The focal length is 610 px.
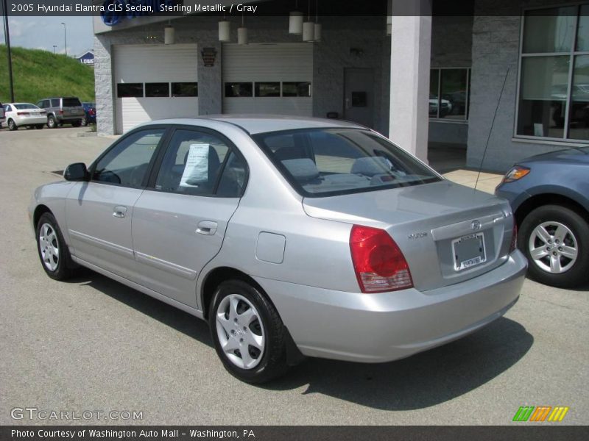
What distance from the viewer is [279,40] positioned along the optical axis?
22.7 meters

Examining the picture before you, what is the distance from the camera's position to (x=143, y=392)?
12.5ft

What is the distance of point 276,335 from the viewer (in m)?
3.62

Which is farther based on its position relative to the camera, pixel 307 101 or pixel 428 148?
pixel 307 101

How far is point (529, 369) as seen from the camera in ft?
13.5

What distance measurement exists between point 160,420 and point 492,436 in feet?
6.07

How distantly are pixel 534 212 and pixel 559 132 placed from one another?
669cm

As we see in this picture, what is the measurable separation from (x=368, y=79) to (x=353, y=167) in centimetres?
1819

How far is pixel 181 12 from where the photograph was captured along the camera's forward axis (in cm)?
1811

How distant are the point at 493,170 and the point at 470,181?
171 centimetres

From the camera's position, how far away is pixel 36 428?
134 inches

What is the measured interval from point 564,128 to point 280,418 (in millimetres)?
10161

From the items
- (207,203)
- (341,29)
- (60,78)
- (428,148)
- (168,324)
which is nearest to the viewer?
(207,203)

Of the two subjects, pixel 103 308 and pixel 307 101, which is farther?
pixel 307 101

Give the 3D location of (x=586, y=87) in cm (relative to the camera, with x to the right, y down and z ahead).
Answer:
(542, -248, 1134)

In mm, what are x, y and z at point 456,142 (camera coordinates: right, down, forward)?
(4842, -2349, 18281)

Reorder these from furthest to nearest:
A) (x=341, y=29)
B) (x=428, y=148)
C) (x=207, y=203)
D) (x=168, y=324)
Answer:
(x=341, y=29)
(x=428, y=148)
(x=168, y=324)
(x=207, y=203)

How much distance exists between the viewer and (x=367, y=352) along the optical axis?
3.34 meters

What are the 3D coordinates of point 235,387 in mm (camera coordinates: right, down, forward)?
(-372, 1065, 3879)

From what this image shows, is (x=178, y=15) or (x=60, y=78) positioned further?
(x=60, y=78)

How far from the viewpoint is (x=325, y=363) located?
4238 millimetres

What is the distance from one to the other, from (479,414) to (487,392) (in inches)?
11.7

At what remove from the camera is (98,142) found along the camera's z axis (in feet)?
75.0
